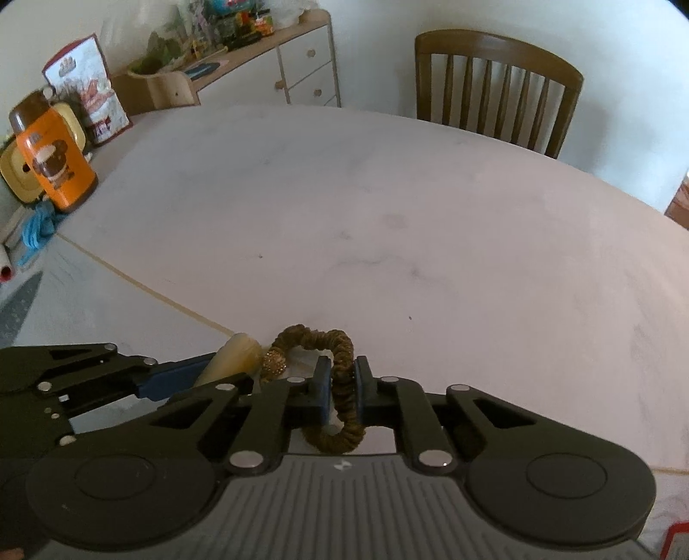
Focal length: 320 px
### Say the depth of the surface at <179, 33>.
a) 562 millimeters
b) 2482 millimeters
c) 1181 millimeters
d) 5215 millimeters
a)

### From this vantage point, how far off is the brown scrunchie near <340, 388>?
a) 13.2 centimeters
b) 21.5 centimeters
a)

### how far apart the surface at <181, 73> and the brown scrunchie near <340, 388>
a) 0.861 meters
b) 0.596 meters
b)

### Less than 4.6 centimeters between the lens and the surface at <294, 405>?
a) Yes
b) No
b)

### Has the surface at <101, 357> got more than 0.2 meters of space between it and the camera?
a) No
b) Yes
a)

